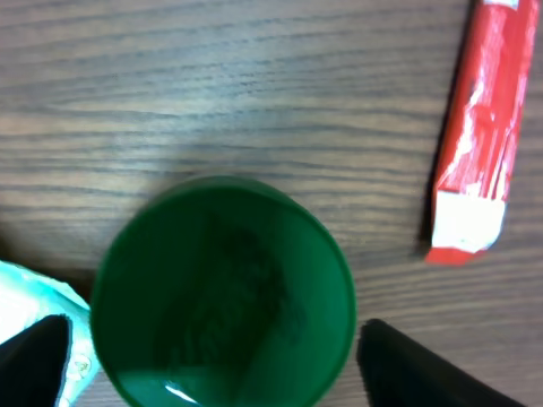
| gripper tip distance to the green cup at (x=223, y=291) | 0.7 inches |
